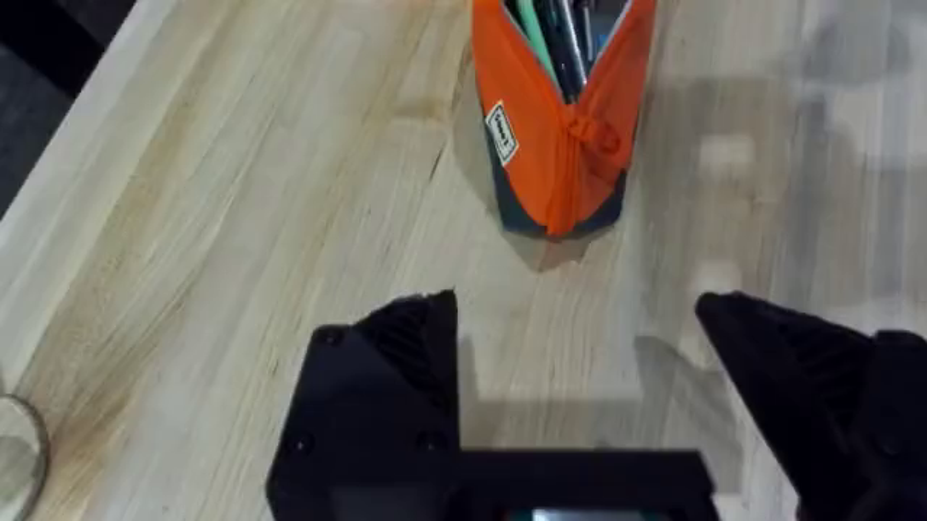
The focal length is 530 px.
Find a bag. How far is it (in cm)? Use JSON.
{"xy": [561, 143], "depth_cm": 27.9}
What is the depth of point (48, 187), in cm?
41.1
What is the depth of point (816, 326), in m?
0.166
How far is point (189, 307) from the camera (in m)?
0.361
